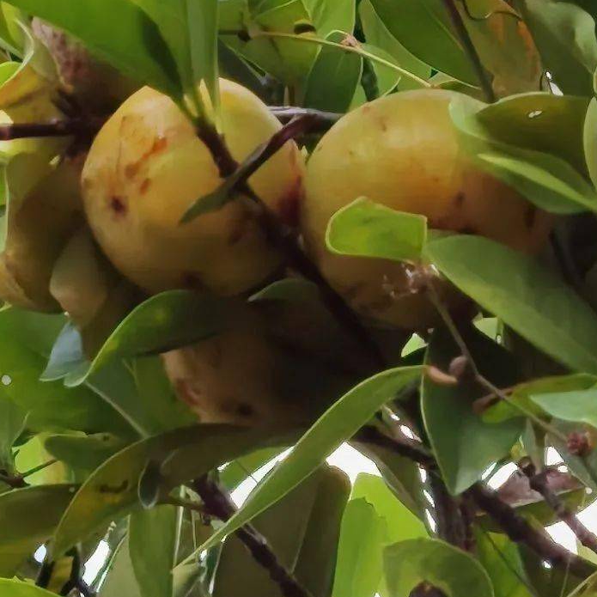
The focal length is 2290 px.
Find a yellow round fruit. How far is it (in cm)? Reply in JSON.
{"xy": [405, 180], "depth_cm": 51.2}
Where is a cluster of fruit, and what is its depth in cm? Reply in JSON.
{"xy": [230, 240], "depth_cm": 51.4}
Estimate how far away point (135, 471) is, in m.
0.553
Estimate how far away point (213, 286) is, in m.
0.523
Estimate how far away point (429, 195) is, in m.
0.515
